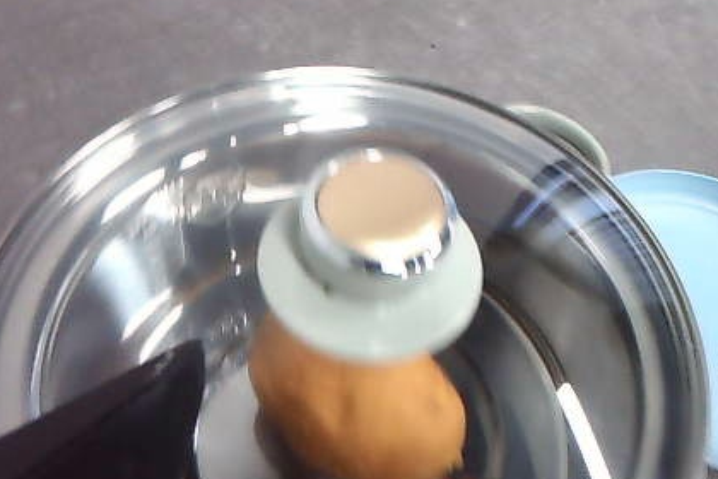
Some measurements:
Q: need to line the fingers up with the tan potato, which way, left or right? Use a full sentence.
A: For alignment with the tan potato, the direction of travel is left.
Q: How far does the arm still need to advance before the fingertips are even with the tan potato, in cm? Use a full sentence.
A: In the gripper's forward direction, the gap from the tips to the tan potato measures 12.3 cm.
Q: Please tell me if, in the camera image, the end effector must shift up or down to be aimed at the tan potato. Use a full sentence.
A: From the wrist cam's viewpoint, getting the tool on the tan potato means going down.
